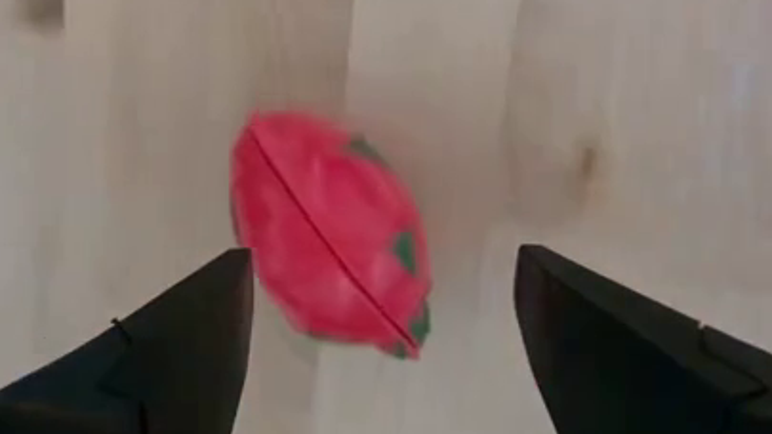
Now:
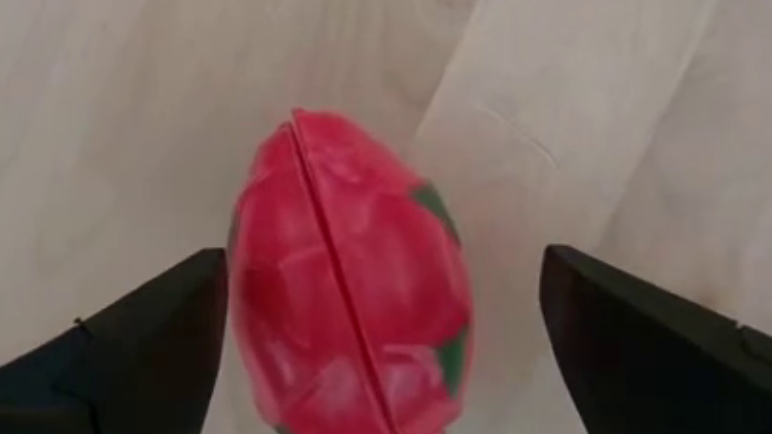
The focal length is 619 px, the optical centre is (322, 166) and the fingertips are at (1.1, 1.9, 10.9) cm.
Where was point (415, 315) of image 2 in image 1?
[372, 233]
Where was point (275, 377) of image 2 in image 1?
[294, 299]
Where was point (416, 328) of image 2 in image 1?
[372, 237]
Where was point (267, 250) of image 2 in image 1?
[259, 219]
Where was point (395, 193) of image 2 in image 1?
[336, 153]
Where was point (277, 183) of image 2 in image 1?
[252, 175]
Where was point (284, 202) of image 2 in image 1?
[261, 186]
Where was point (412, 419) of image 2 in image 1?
[395, 302]
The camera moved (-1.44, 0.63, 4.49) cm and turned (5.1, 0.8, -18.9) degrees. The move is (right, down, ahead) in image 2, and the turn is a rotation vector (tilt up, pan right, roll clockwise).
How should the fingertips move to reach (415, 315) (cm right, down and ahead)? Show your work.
Match in image 1: (372, 233)
Lens distortion: small
With the camera's turn undone = (372, 233) rotated by (-5.1, -0.8, 18.9) degrees = (330, 300)
Parallax in x = 330 - 415 = -85 px
Pixels from centre = 330 - 322 = 8 px
Depth = (focal length * move right - pixels from centre * move ahead) / parallax = (619 * (-1.44) - 8 * 4.49) / (-85) = (-891.36 - 35.92) / (-85) = -927.28 / (-85) = 10.9 cm
Right of the camera = (x - centre x) * depth / focal length = (415 - 322) * 10.9 / 619 = 1.6 cm
Down from the camera = (y - centre y) * depth / focal length = (315 - 166) * 10.9 / 619 = 2.6 cm
From the fingertips = (right, down, depth) - fingertips = (1.6, 2.6, 10.9) - (1.1, 1.9, 10.9) = (0.5, 0.7, 0.0) cm
Would the fingertips close on that exact spot? yes
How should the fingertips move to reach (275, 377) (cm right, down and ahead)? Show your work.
Match in image 1: (294, 299)
Lens distortion: small
With the camera's turn undone = (294, 299) rotated by (-5.1, -0.8, 18.9) degrees = (233, 339)
Parallax in x = 233 - 275 = -42 px
Pixels from centre = 233 - 322 = -89 px
Depth = (focal length * move right - pixels from centre * move ahead) / parallax = (619 * (-1.44) - (-89) * 4.49) / (-42) = (-891.36 - (-399.61)) / (-42) = -491.75 / (-42) = 11.7 cm
Right of the camera = (x - centre x) * depth / focal length = (275 - 322) * 11.7 / 619 = -0.9 cm
Down from the camera = (y - centre y) * depth / focal length = (377 - 166) * 11.7 / 619 = 4.0 cm
From the fingertips = (right, down, depth) - fingertips = (-0.9, 4.0, 11.7) - (1.1, 1.9, 10.9) = (-2.0, 2.1, 0.8) cm
Would the fingertips close on that exact spot? no
